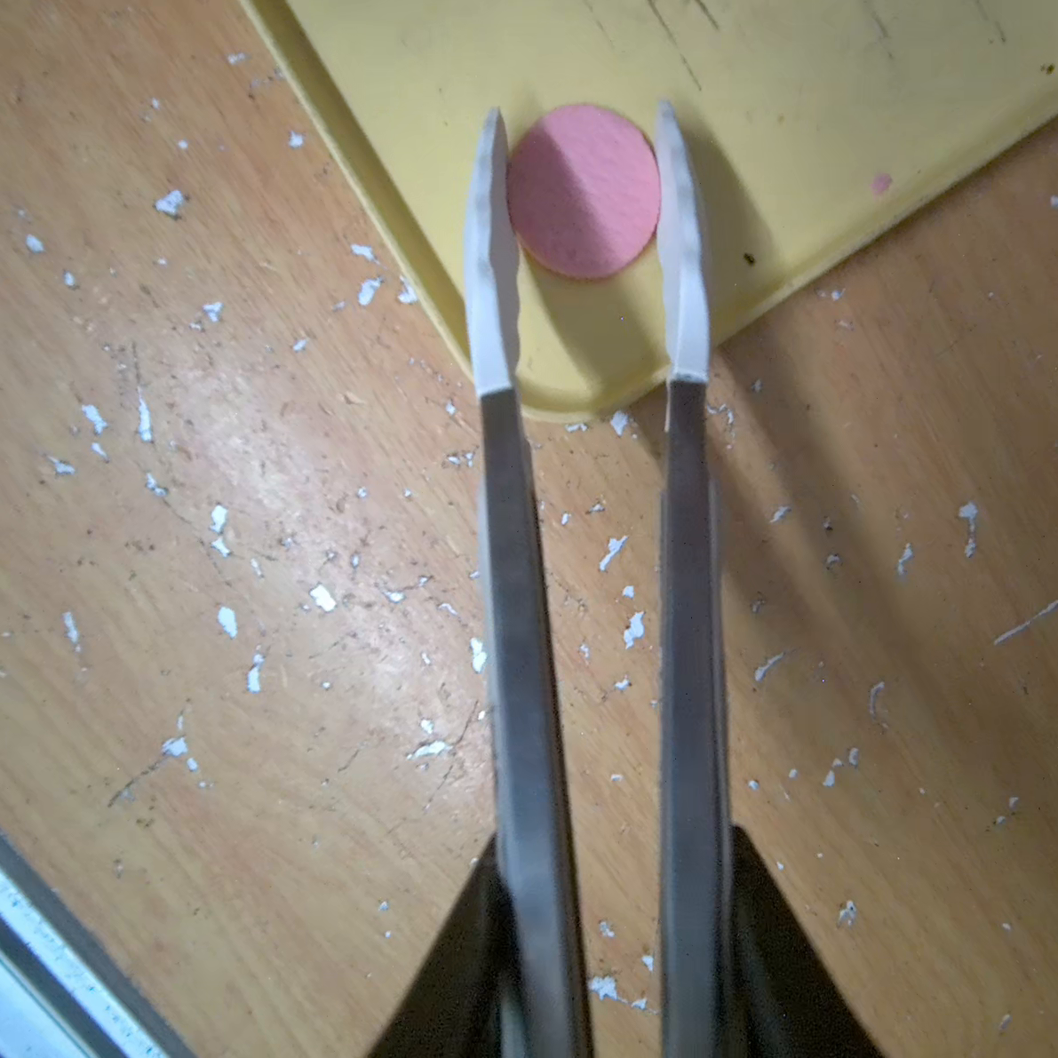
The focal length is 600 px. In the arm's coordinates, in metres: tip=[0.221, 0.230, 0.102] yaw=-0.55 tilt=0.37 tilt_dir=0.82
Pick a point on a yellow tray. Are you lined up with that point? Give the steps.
Yellow tray: at (827, 90)
Spot straight below the gripper: (583, 662)
Gap right in the image ≈ 0.068 m
Gap up in the image ≈ 0.158 m
Image right, in the arm's axes = (cos(yaw), sin(yaw)) = (cos(-0.55), sin(-0.55)) = (0.853, -0.523)
Image up, in the arm's axes = (-sin(yaw), cos(yaw)) = (0.523, 0.853)
Move = gap right * image right + gap up * image up = 0.068 * (0.853, -0.523) + 0.158 * (0.523, 0.853) = (0.141, 0.099) m
New position = tip + move = (0.221, 0.230) + (0.141, 0.099) = (0.362, 0.329) m
Distance to move = sqrt(0.141^2 + 0.099^2) = 0.172 m
Lined up (within 0.02 m)? 0.172 >= 0.02, so no
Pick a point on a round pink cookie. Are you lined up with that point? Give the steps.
Round pink cookie: at (584, 171)
Spot straight below the gripper: (583, 662)
Gap right in the image ≈ -0.001 m
Gap up in the image ≈ 0.132 m
Image right, in the arm's axes = (cos(yaw), sin(yaw)) = (cos(-0.55), sin(-0.55)) = (0.853, -0.523)
Image up, in the arm's axes = (-sin(yaw), cos(yaw)) = (0.523, 0.853)
Move = gap right * image right + gap up * image up = -0.001 * (0.853, -0.523) + 0.132 * (0.523, 0.853) = (0.068, 0.113) m
New position = tip + move = (0.221, 0.230) + (0.068, 0.113) = (0.289, 0.343) m
Distance to move = sqrt(0.068^2 + 0.113^2) = 0.132 m
Lined up (within 0.02 m)? 0.132 >= 0.02, so no
